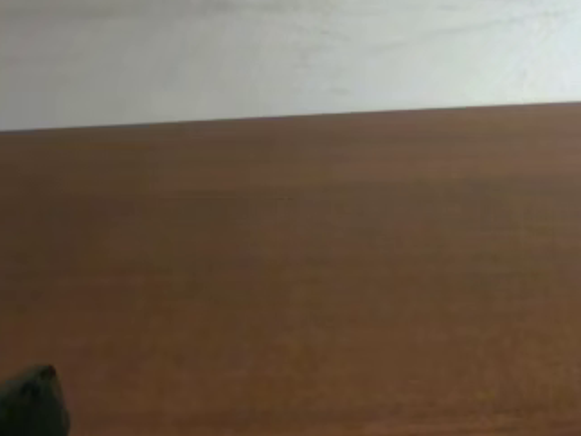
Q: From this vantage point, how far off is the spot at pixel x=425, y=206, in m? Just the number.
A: 0.452
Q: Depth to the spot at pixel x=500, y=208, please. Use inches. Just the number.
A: 17.3
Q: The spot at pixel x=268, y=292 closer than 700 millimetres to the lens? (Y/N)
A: Y
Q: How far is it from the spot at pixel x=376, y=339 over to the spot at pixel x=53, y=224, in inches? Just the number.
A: 11.8
